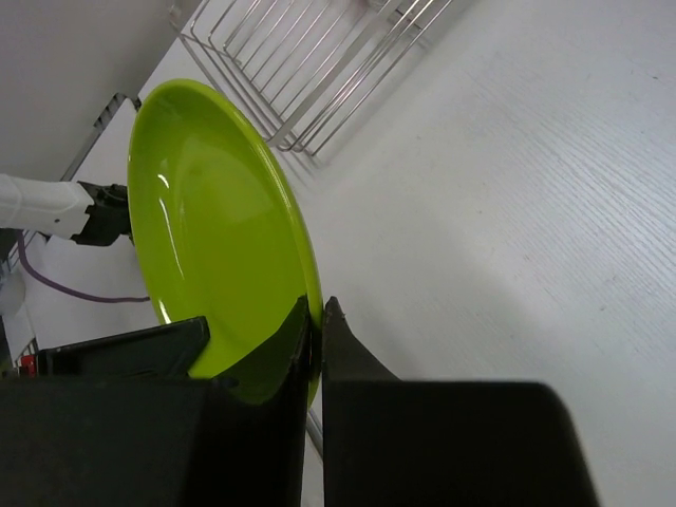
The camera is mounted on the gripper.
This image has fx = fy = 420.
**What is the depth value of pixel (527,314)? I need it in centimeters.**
It's roughly 39.2 cm from the lens.

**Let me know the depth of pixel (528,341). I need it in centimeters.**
Pixel (528,341) sits about 38.8 cm away.

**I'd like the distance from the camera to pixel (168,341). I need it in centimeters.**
22.0 cm, roughly.

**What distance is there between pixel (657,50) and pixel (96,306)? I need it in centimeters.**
My estimate is 88.3 cm.

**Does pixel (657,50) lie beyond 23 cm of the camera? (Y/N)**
Y

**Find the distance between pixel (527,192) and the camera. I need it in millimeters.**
Approximately 408 mm.

